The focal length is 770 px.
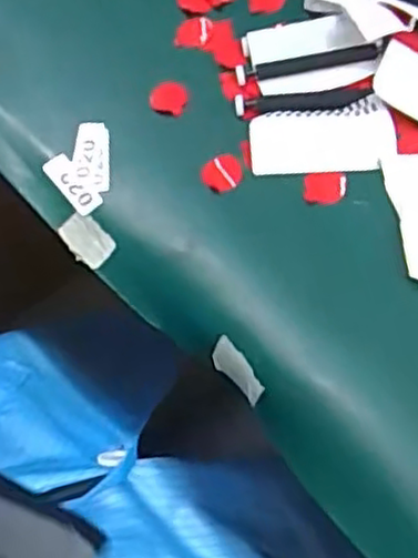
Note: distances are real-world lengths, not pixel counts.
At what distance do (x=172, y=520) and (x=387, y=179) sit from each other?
0.735ft

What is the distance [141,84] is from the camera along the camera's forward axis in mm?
326

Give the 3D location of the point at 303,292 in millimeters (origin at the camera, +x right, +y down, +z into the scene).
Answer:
(35, 5, 280)

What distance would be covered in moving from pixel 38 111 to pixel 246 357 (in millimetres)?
143

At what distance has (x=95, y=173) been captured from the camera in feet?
1.023

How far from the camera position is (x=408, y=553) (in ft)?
0.785

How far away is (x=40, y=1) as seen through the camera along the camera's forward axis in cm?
35.9

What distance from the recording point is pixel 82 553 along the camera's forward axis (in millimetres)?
272

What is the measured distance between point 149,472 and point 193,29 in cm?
23.0

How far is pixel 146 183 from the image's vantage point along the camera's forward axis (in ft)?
1.004

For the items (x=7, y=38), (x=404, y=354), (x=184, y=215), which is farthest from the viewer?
(x=7, y=38)

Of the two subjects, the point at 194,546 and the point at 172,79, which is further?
the point at 194,546

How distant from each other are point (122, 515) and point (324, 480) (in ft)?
0.559

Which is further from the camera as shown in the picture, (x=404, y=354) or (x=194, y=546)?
(x=194, y=546)

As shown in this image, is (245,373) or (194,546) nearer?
(245,373)

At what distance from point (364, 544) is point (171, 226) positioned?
0.435 ft

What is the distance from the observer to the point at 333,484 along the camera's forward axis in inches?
9.93

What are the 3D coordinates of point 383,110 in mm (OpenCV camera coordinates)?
(69, -67, 299)

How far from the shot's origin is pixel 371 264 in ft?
0.914

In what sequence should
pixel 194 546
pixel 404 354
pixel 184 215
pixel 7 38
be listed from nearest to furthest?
pixel 404 354 → pixel 184 215 → pixel 7 38 → pixel 194 546

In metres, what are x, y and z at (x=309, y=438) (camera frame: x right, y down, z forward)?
(0.034, 0.053, 0.258)

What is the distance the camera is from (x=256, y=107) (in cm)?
31.0

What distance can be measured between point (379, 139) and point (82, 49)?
0.137 metres
